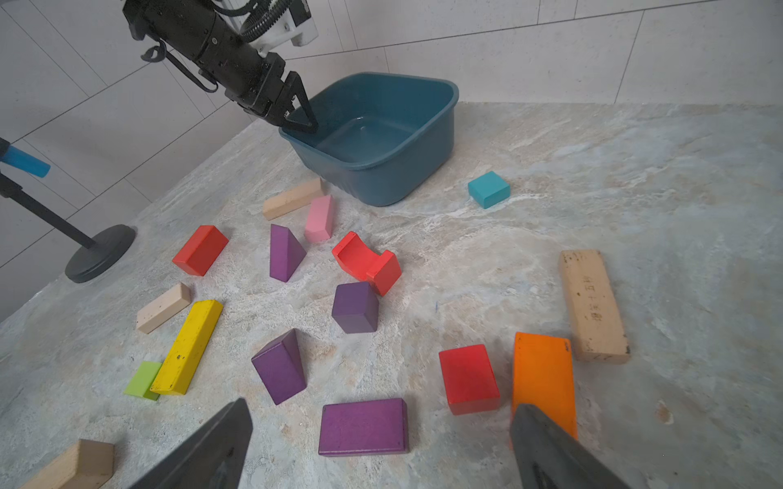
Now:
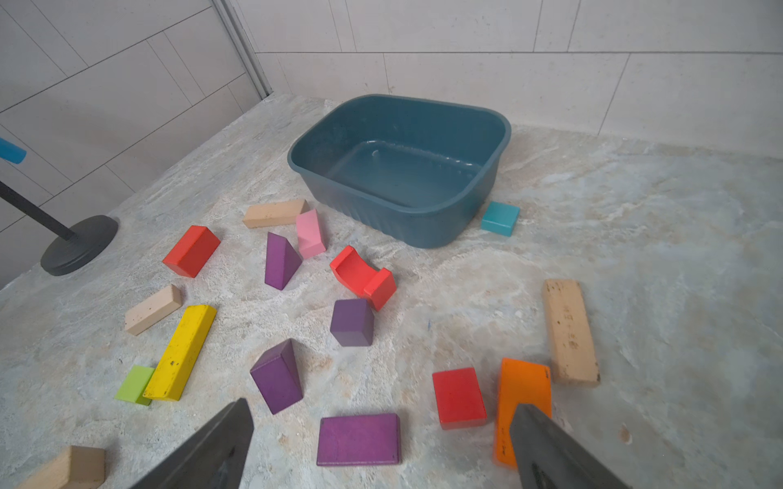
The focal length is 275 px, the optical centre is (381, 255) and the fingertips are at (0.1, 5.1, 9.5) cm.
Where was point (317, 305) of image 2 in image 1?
[321, 294]
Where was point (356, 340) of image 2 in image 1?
[360, 327]
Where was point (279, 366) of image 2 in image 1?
[281, 355]
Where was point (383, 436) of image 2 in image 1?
[388, 422]
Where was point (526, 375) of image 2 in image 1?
[544, 351]
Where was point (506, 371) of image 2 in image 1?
[520, 347]
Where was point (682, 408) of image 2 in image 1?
[732, 382]
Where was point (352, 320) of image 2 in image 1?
[353, 303]
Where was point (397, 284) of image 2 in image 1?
[402, 268]
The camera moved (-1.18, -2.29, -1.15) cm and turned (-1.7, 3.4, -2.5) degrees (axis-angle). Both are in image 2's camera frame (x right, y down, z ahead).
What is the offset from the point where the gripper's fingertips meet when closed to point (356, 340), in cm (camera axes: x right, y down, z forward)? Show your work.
Match in image 1: (360, 327)
Lens distortion: small
Corrected for the turn = (360, 327) rotated by (1.7, -3.4, 2.5) degrees = (341, 317)
Shift in y = 317 − 340 = -23 px
Pixels from centre = 317 − 255 = 62 px
Depth = (focal length × move down − pixels from centre × move ahead) / shift = (275 × (-2.29) − 62 × (-1.15)) / (-23) = (-629.75 − (-71.3)) / (-23) = -558.45 / (-23) = 24.3 cm
Right of the camera ≈ -2.2 cm
Down from the camera ≈ 7.1 cm
From the fingertips = (right, down, depth) − fingertips = (-2.2, 7.1, 24.3) − (0.1, 5.1, 9.5) = (-2.3, 2.0, 14.8) cm
Would closing now pinch that exact spot? no
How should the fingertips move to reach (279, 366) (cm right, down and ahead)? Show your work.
Match in image 1: (281, 355)
Lens distortion: small
Corrected for the turn = (281, 355) rotated by (1.7, -3.4, 2.5) degrees = (259, 343)
Shift in y = 343 − 366 = -23 px
Pixels from centre = 343 − 255 = 88 px
Depth = (focal length × move down − pixels from centre × move ahead) / shift = (275 × (-2.29) − 88 × (-1.15)) / (-23) = (-629.75 − (-101.2)) / (-23) = -528.55 / (-23) = 23.0 cm
Right of the camera ≈ -8.5 cm
Down from the camera ≈ 8.7 cm
From the fingertips = (right, down, depth) − fingertips = (-8.5, 8.7, 23.0) − (0.1, 5.1, 9.5) = (-8.6, 3.6, 13.5) cm
Would closing now pinch that exact spot? no
